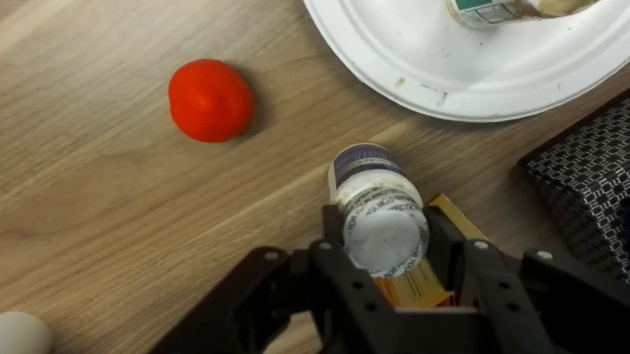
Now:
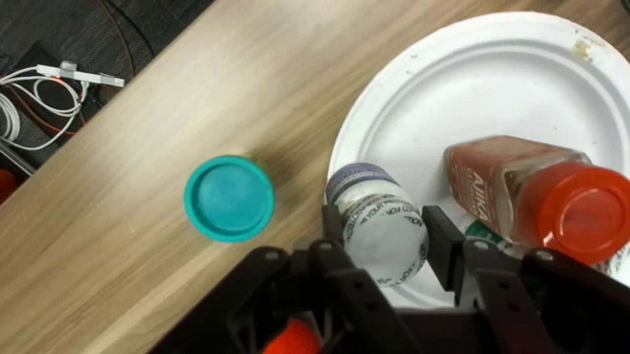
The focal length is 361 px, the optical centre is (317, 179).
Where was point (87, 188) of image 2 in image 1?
out of view
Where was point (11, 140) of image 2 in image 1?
out of view
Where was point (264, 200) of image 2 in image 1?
out of view
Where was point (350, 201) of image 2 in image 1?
moved
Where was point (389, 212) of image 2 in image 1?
moved
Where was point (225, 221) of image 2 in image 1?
out of view
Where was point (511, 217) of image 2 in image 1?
out of view
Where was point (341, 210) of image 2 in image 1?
moved
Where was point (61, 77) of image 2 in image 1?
out of view
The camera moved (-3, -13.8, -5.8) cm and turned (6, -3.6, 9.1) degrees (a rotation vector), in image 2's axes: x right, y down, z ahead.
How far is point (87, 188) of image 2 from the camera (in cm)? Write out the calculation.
Match in image 1: out of view, so can't triangulate
Depth by eye ~ 25.6 cm
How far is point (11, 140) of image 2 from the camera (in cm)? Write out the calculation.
Match in image 1: out of view, so can't triangulate
Depth by eye ~ 130.8 cm
